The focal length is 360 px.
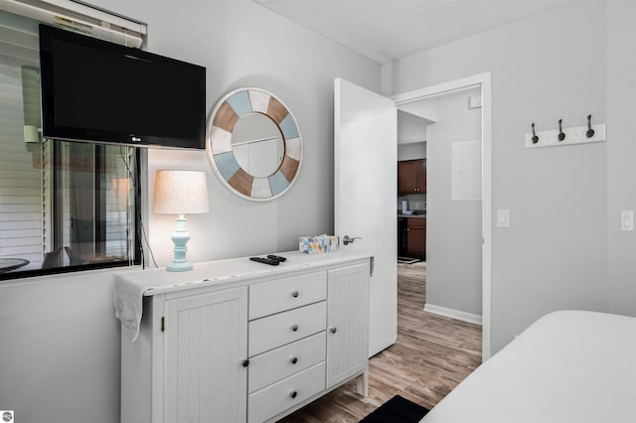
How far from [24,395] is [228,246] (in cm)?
113

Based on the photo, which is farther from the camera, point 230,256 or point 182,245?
point 230,256

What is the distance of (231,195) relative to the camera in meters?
2.20

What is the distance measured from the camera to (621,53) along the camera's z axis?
216 cm

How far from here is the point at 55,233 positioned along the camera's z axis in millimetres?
1621

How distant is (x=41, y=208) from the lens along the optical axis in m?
1.59

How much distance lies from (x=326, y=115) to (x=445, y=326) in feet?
8.05

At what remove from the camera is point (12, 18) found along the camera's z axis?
4.99ft

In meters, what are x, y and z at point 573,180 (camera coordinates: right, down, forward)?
(1.69, -0.21, 2.35)

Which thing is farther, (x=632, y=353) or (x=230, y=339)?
(x=230, y=339)

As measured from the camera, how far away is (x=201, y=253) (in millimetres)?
2053

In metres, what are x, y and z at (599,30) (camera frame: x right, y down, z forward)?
(1.77, -1.14, 2.23)

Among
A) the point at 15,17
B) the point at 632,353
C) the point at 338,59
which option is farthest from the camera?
the point at 338,59

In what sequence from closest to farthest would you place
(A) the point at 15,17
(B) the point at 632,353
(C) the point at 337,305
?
(B) the point at 632,353 < (A) the point at 15,17 < (C) the point at 337,305

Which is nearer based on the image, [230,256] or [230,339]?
[230,339]

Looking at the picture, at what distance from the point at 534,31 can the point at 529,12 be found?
0.13 meters

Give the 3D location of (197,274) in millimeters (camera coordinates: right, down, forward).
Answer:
(-566, 296, 1665)

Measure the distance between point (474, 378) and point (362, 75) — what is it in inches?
107

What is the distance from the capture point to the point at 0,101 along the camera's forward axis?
147cm

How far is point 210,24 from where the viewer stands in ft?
6.81

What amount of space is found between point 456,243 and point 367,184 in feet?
5.50

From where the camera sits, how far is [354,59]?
308 cm

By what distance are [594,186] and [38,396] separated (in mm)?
3243
